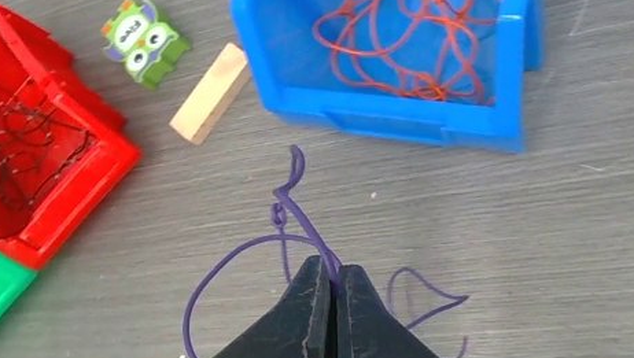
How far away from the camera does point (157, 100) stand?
472 millimetres

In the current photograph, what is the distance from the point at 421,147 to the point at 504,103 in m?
0.09

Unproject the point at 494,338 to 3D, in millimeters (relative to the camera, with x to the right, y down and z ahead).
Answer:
(102, 91, 330)

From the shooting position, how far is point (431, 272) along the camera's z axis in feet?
1.16

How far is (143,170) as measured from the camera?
460 millimetres

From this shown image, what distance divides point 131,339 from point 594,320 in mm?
310

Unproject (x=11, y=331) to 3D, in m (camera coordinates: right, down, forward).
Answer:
(-0.241, 0.121, 0.475)

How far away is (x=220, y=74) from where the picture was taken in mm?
436

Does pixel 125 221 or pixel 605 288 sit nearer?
pixel 605 288

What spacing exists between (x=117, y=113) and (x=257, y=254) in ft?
0.55

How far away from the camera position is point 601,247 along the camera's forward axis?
0.32m

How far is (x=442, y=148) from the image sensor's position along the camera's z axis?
37.0 cm

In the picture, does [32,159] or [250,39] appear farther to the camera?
[32,159]

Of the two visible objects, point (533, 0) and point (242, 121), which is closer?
point (533, 0)

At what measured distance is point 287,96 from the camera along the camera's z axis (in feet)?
1.17

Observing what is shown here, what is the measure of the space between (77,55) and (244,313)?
277mm

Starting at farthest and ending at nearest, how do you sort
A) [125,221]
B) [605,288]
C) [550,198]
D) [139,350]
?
1. [125,221]
2. [139,350]
3. [550,198]
4. [605,288]

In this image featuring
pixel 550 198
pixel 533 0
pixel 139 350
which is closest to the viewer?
pixel 533 0

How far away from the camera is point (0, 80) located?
51.5 centimetres

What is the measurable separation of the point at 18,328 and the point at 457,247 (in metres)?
0.35

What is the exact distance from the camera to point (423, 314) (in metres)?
0.35

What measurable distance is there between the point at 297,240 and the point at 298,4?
0.490 ft

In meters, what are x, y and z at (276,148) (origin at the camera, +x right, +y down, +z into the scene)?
(-0.028, -0.021, 0.418)
